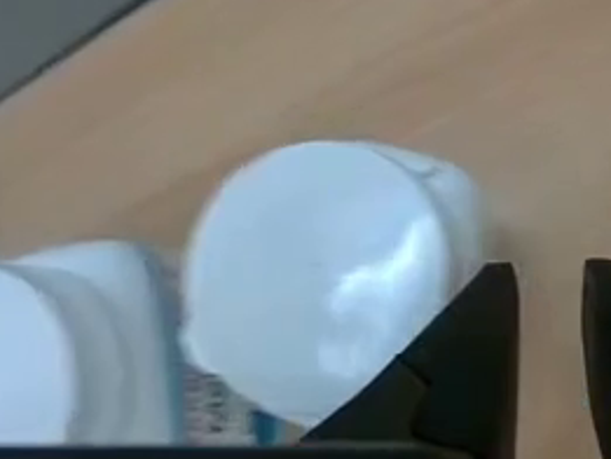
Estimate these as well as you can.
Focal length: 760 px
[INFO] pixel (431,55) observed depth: 19.2 cm.
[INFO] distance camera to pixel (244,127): 20.6 cm.
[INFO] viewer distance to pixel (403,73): 19.4 cm.
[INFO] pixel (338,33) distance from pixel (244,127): 3.5 cm.
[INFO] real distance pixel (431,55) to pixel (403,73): 0.9 cm.
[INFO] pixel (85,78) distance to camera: 22.1 cm.
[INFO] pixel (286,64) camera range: 20.4 cm.
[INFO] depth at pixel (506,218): 18.1 cm.
